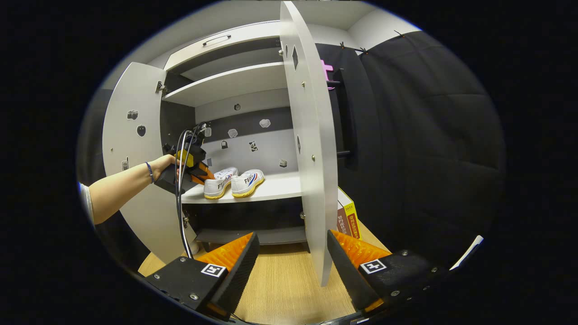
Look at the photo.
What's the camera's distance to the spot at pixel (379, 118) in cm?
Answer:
78.5cm
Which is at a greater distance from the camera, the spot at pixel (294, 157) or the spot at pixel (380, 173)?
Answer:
The spot at pixel (380, 173)
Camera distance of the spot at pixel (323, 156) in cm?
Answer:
13.0cm
